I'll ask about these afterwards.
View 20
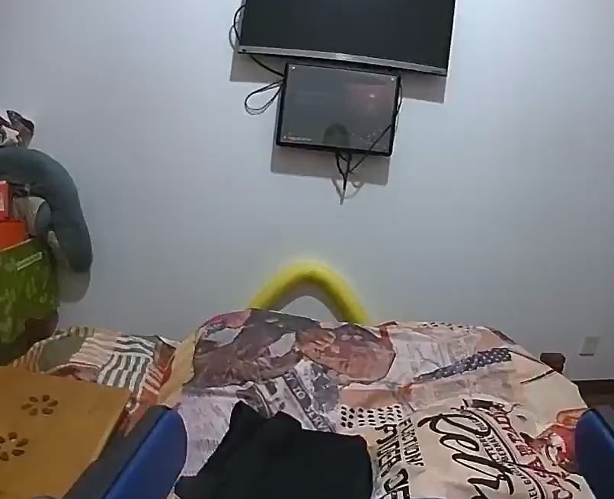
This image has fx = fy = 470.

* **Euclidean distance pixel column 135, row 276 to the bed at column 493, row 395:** 4.4 ft
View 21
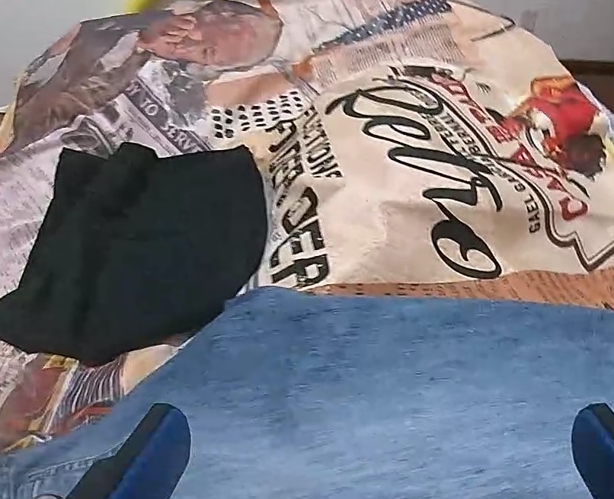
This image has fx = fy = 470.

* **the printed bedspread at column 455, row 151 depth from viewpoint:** 1.2 ft
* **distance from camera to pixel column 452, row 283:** 1.1 ft
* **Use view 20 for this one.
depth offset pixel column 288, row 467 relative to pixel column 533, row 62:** -2.9 ft
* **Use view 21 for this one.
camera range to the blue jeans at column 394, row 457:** 0.6 ft
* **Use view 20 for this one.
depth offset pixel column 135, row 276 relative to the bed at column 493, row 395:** 3.0 ft
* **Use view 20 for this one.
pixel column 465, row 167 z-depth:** 5.3 ft
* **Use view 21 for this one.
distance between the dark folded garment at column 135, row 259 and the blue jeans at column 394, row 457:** 1.0 ft
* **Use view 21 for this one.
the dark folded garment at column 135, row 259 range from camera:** 1.3 ft
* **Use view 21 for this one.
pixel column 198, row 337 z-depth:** 0.9 ft
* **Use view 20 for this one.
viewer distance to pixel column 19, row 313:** 4.4 ft
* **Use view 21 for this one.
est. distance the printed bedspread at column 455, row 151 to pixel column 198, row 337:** 0.8 ft
